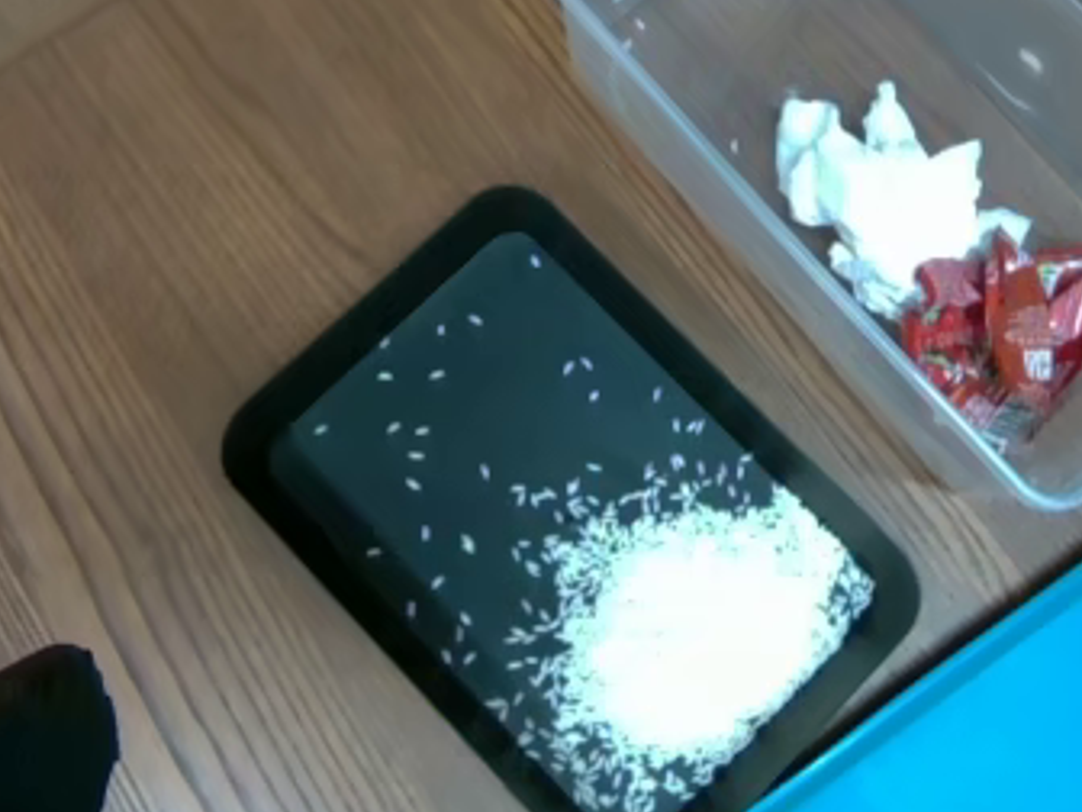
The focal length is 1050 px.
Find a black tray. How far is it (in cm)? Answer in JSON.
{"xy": [545, 417], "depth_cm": 49.5}
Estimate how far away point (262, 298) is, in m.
0.506
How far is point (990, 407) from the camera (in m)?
0.484
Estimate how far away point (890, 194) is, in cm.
48.2
